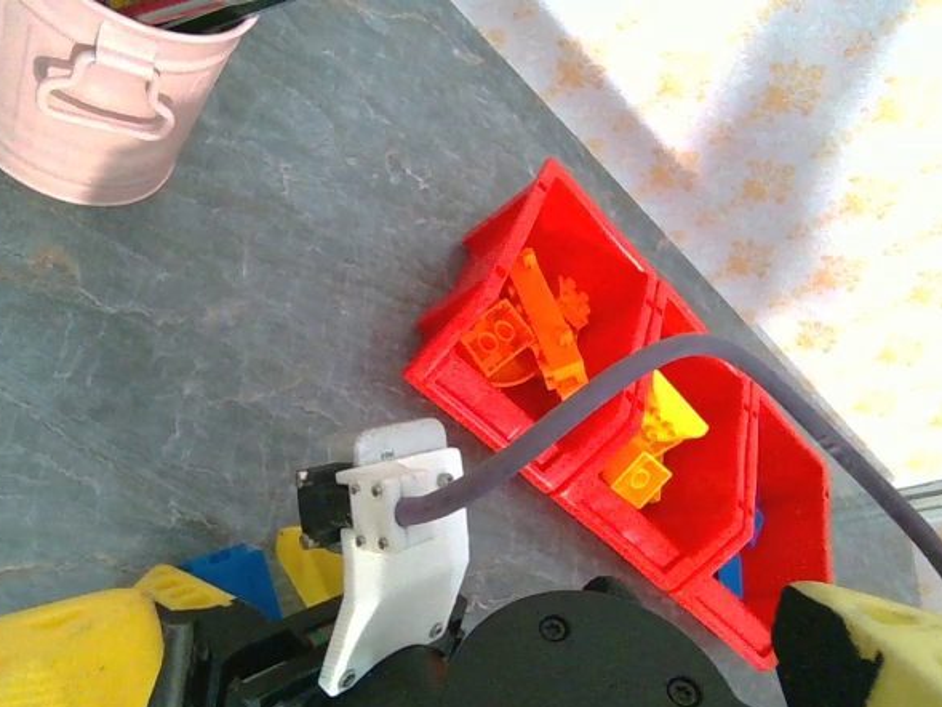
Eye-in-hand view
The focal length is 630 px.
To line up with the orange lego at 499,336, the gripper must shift right.
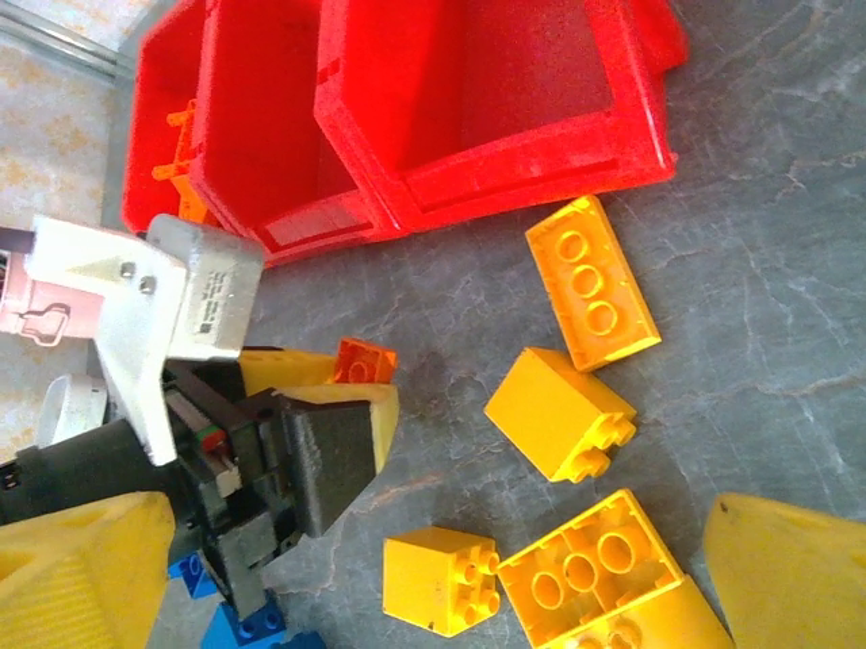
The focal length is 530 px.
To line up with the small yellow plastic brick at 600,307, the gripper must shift right.
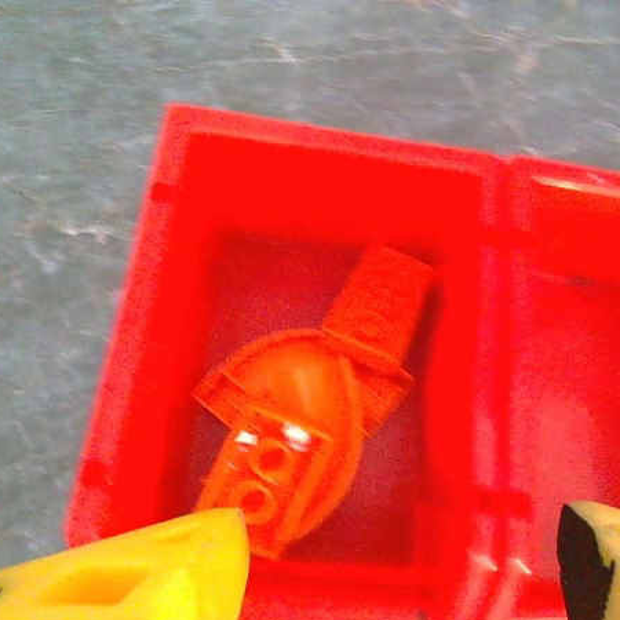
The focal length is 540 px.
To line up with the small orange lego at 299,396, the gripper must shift left.
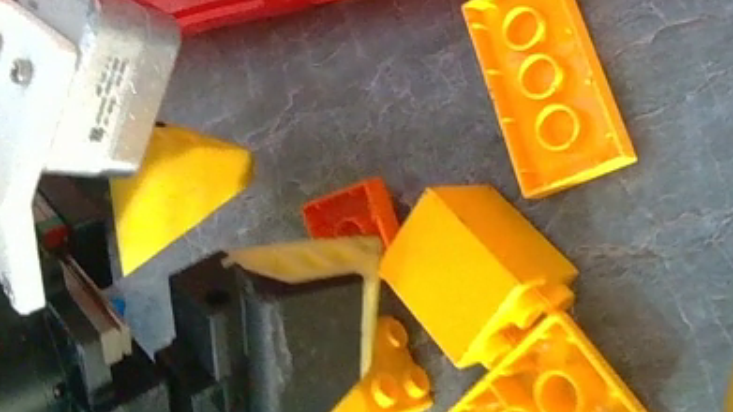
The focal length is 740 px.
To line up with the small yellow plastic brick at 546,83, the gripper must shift right.
